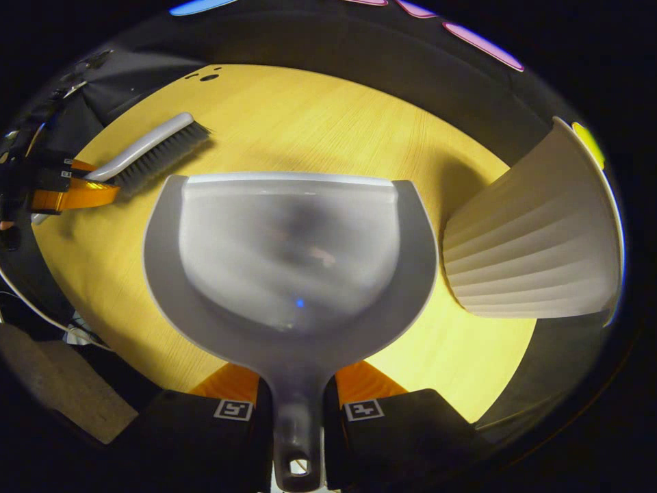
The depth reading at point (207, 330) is 11 centimetres.
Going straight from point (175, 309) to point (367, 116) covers 44 centimetres.
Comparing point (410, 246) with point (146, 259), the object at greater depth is point (410, 246).
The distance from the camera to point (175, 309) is 10 centimetres.
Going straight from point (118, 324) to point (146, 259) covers 21 centimetres.
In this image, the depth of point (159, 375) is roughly 16 centimetres.
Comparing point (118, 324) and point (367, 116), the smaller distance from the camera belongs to point (118, 324).
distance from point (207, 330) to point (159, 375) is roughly 19 centimetres
